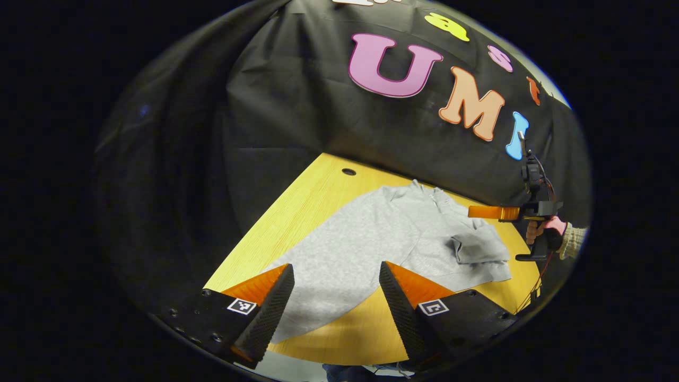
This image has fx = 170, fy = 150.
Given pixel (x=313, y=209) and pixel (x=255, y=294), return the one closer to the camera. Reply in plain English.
Looking at pixel (x=313, y=209) and pixel (x=255, y=294), the camera sits closer to pixel (x=255, y=294).

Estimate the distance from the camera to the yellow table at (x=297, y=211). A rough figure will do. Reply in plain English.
The z-distance from the camera to the yellow table at (x=297, y=211) is 14 inches.

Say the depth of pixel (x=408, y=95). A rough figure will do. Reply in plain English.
From where the picture was taken, pixel (x=408, y=95) is about 19 inches away.

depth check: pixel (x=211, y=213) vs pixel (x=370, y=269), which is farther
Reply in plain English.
Given pixel (x=211, y=213) and pixel (x=370, y=269), the farther one from the lens is pixel (x=211, y=213).

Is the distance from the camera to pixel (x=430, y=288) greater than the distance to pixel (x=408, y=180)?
no

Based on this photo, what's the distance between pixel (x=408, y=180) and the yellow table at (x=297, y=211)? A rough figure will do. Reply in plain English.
Measured point to point, pixel (x=408, y=180) and the yellow table at (x=297, y=211) are 21 inches apart.

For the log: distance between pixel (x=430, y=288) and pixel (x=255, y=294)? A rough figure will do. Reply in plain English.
As the crow flies, pixel (x=430, y=288) to pixel (x=255, y=294) is 5 inches.

